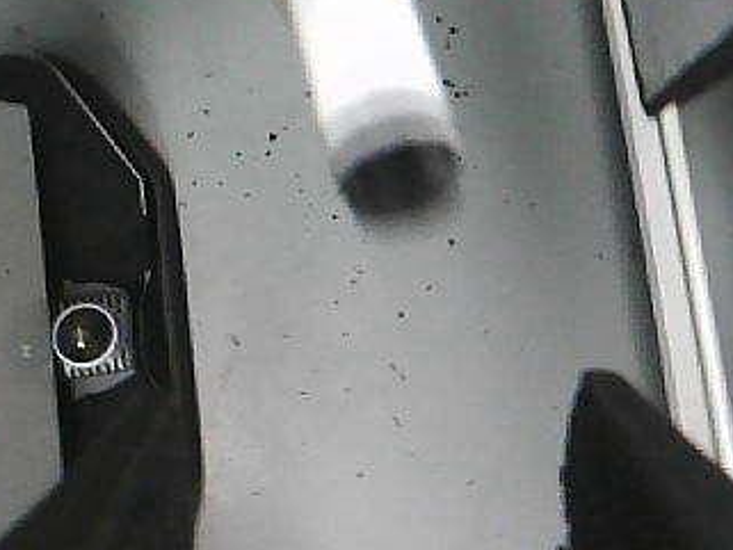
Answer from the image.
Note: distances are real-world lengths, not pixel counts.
The straight-line distance between pixel 250,453 and pixel 412,512 is 155 millimeters.
Measured from the camera, pixel 192,26 is 1067 millimeters away.
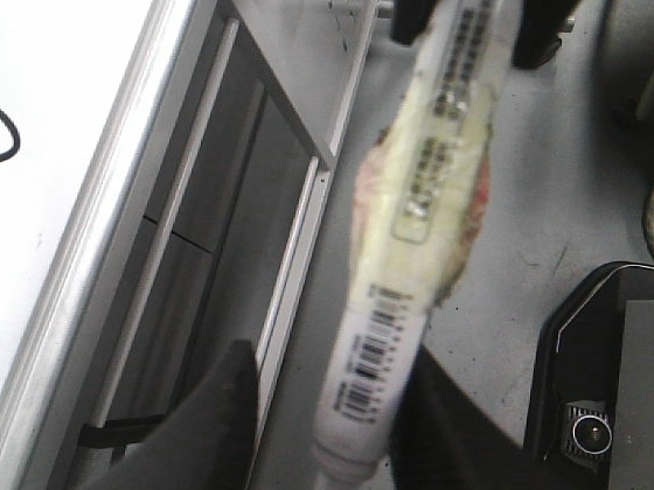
The straight-line distance between pixel 279,478 and pixel 141,93 is 872 millimeters.
Measured from the camera, pixel 141,93 is 277 millimeters away.
